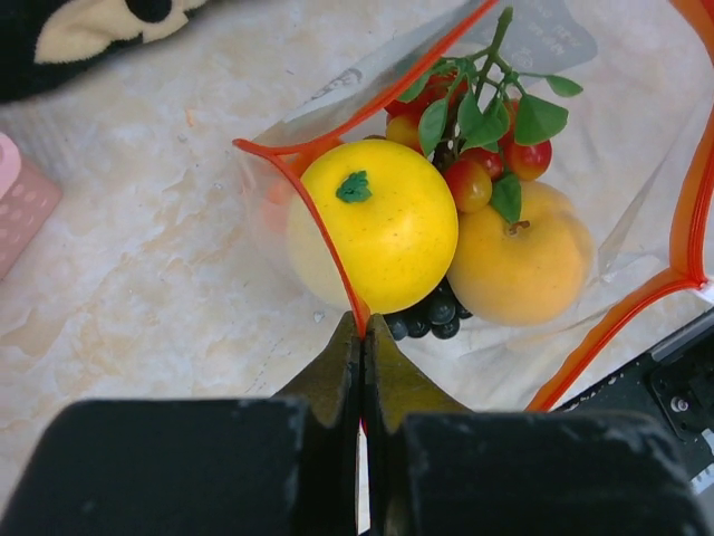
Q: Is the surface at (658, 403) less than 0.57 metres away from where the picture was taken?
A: yes
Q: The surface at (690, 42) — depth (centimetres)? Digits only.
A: 46.0
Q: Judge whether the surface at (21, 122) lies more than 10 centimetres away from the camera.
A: yes
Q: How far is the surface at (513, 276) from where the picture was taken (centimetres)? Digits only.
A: 21.1
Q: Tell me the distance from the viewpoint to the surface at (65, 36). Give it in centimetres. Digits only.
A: 28.6
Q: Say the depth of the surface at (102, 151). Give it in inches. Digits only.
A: 12.9
